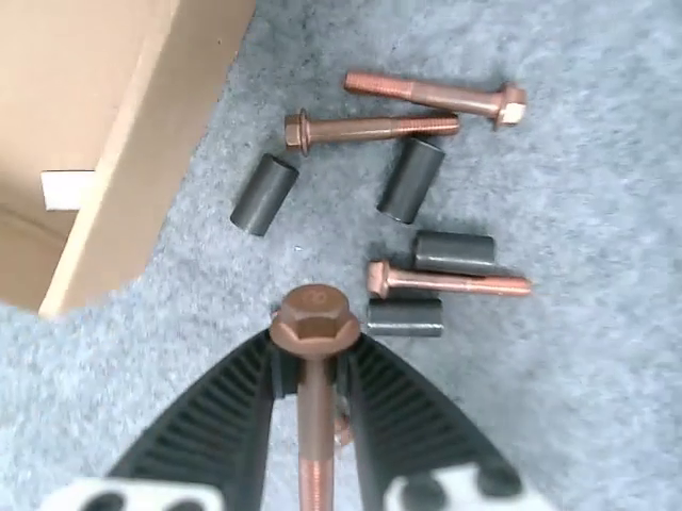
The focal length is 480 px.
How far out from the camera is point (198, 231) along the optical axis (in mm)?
233

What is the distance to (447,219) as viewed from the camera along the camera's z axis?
0.729ft

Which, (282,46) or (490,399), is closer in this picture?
(282,46)

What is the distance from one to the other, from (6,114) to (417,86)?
0.190 metres

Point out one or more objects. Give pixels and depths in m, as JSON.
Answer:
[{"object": "copper bolt", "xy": [312, 324], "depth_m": 0.115}]

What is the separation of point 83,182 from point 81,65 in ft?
0.173

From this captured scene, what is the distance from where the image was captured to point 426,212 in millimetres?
222

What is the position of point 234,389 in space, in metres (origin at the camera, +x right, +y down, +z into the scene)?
(-0.022, 0.028, 0.102)

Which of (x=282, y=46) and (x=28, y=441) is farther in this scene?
(x=28, y=441)

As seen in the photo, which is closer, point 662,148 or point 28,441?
point 662,148

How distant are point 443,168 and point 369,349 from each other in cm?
12.4

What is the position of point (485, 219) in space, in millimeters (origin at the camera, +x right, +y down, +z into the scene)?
(67, -16, 221)

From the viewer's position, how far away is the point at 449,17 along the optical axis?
20.2 centimetres

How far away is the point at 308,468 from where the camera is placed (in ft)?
0.468

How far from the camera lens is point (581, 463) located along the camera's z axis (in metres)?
0.243

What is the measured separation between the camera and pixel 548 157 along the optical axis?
21.3 cm

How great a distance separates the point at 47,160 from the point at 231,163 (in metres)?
0.088

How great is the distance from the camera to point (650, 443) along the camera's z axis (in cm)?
23.8
